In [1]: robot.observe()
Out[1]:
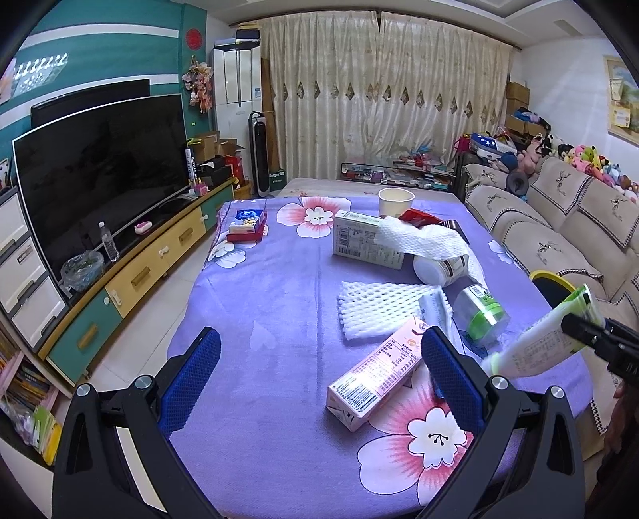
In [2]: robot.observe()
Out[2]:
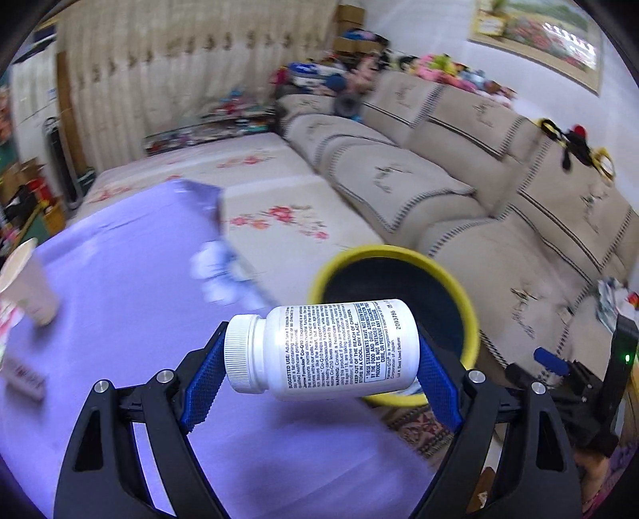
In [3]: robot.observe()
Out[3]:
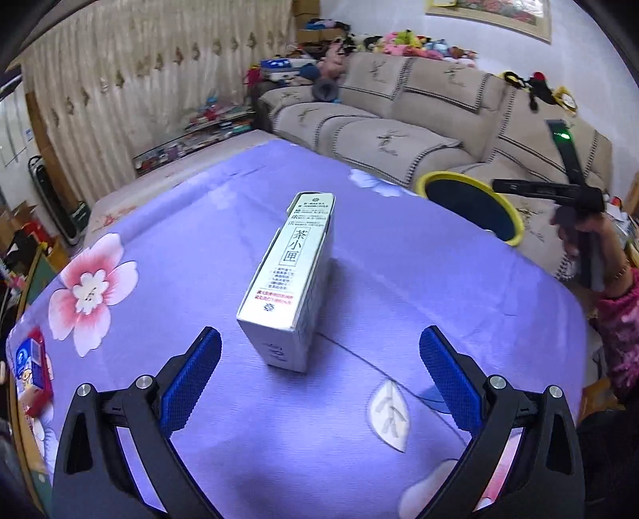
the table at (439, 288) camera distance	0.212 m
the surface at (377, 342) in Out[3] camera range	0.180 m
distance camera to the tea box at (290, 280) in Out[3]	0.132 m
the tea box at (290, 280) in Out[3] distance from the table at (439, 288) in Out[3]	0.154 m
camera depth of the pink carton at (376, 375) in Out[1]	0.187 m
